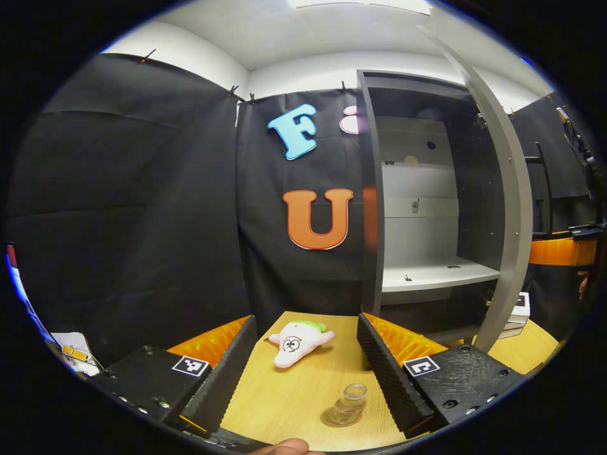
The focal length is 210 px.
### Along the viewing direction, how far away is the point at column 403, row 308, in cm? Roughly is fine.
Looks like 56 cm.

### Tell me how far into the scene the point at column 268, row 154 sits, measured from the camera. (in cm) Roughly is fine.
It's roughly 92 cm from the lens.

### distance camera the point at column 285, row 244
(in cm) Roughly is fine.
89 cm from the camera.

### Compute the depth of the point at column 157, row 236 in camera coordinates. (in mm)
Estimated at 583 mm.

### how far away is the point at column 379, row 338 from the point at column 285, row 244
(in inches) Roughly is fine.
Estimated: 31 in.

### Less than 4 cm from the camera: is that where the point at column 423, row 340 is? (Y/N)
N.

